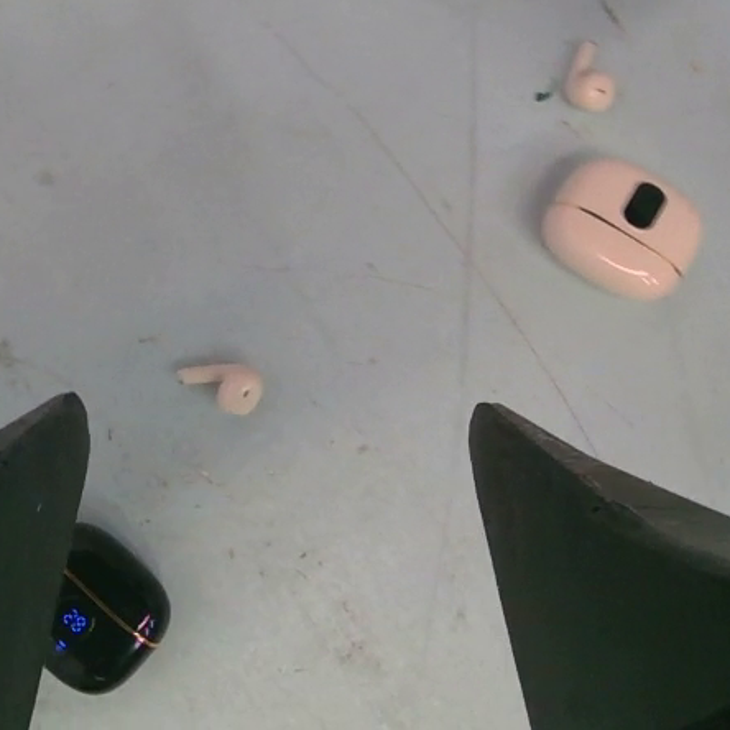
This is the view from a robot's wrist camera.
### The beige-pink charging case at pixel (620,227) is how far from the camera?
~252 mm

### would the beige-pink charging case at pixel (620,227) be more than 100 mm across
nope

